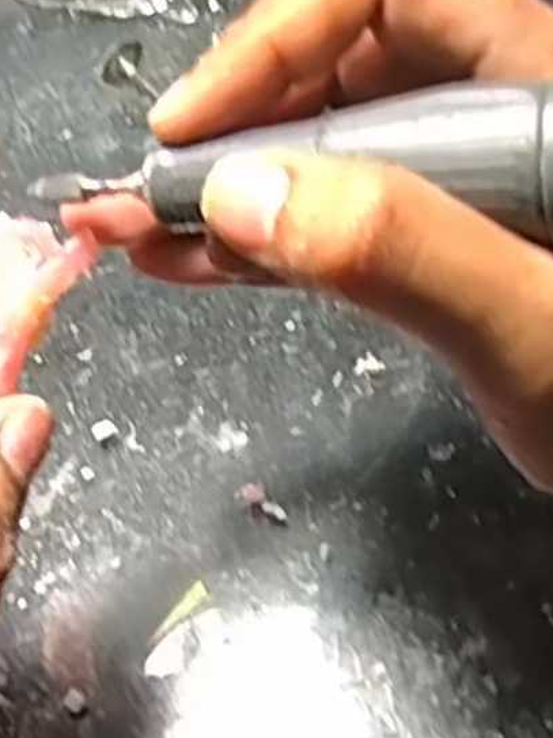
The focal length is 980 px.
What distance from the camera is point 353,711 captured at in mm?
241

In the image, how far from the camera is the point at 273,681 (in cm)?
24.9

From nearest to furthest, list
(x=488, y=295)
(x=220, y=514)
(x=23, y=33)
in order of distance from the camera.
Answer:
(x=488, y=295) < (x=220, y=514) < (x=23, y=33)

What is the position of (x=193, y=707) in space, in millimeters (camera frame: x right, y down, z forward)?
(-20, 81, 246)

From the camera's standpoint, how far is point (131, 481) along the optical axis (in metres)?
0.28

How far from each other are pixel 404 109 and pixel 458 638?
0.14 metres

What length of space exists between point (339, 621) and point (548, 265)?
13.6cm

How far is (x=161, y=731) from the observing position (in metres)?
0.24

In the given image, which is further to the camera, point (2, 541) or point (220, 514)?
point (220, 514)

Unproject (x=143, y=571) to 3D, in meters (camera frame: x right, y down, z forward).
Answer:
(-0.035, 0.053, 0.267)

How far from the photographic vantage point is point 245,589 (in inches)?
10.33

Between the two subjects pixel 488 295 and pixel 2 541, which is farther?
pixel 2 541

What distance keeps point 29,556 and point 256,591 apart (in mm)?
63

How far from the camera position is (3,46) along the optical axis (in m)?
0.42

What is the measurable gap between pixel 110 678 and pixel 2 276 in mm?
110

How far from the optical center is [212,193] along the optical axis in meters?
0.16

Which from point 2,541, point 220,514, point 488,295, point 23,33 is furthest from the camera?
point 23,33

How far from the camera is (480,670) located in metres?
0.24

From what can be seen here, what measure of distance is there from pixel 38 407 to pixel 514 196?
9.8 cm

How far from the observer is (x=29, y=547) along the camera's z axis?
275mm

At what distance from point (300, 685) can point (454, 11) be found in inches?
6.49

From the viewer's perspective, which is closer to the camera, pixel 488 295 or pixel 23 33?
pixel 488 295

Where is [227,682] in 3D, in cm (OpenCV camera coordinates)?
(-1.2, 7.6, 24.9)
